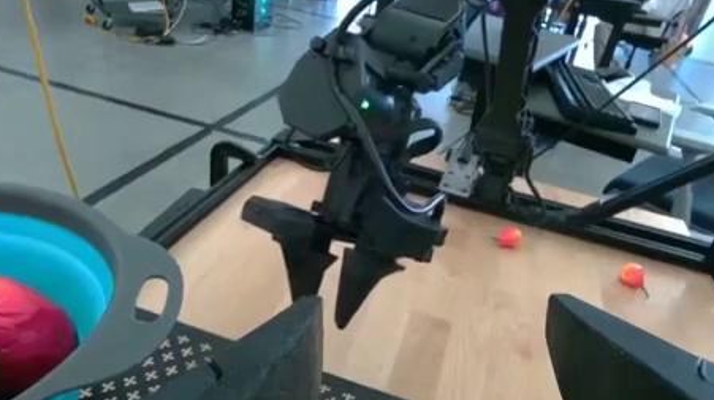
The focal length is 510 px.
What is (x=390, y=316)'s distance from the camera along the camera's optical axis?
0.572 meters

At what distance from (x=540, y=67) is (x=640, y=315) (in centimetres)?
73.2

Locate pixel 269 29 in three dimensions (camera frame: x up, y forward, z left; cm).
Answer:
(167.0, 515.0, 84.5)

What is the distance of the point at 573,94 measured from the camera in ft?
3.765

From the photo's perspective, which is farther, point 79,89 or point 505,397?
point 79,89

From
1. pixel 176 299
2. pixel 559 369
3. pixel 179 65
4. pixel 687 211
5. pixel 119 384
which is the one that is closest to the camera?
pixel 559 369

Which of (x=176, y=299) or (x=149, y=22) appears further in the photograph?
(x=149, y=22)

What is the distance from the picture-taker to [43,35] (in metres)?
4.004

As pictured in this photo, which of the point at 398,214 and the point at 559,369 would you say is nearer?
the point at 559,369

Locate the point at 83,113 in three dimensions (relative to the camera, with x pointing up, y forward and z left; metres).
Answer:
(0.483, 2.963, 1.527)

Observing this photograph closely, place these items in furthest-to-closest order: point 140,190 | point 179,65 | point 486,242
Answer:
point 179,65
point 140,190
point 486,242

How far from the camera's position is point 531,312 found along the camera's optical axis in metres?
0.614

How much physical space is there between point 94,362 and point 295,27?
5.460 m

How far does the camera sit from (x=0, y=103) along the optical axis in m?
2.902

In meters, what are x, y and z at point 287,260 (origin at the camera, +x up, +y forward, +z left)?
(-0.049, 0.417, 0.056)

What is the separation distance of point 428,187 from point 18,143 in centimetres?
248.0

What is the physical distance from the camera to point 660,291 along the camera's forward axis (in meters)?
0.691

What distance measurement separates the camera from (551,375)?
1.722ft

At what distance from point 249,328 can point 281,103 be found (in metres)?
0.268

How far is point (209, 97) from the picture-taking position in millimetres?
3434

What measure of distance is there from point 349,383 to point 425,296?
31.6 centimetres

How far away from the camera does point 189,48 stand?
13.978ft

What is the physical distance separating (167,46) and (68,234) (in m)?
4.318
